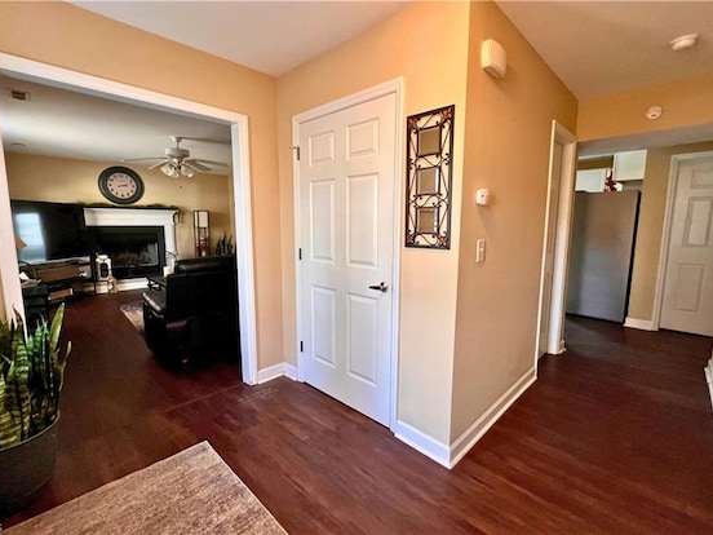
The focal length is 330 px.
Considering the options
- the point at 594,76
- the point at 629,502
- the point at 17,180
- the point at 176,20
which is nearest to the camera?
the point at 629,502

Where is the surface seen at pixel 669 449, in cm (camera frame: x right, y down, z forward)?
(180, 104, 188)

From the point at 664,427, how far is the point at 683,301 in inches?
103

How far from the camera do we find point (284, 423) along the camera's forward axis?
216 cm

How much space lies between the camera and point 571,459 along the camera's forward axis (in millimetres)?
1805

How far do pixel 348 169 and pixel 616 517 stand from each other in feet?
7.24

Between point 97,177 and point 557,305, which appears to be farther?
point 97,177

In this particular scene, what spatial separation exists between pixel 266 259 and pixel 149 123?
2.37 m

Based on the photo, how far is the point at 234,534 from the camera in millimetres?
1378

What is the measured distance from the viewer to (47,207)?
5.30 meters

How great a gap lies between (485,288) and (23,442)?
232 centimetres

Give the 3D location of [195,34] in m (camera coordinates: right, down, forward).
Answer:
(-0.96, -1.40, 2.01)

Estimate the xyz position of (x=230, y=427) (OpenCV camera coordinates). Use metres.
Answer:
(-0.79, 1.01, 2.12)

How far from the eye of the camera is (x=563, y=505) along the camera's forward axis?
1511mm

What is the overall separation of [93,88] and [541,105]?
275 cm

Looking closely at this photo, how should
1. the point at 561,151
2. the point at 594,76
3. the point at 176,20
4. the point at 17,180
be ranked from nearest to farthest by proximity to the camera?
the point at 176,20 → the point at 594,76 → the point at 561,151 → the point at 17,180

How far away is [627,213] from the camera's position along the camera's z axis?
405 cm

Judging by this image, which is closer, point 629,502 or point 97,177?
point 629,502

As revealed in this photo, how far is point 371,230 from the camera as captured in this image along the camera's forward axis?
205 cm

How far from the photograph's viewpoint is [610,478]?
1666 millimetres

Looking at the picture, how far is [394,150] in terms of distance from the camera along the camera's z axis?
6.13ft

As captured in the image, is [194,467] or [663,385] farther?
[663,385]

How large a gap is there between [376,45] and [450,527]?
96.1 inches
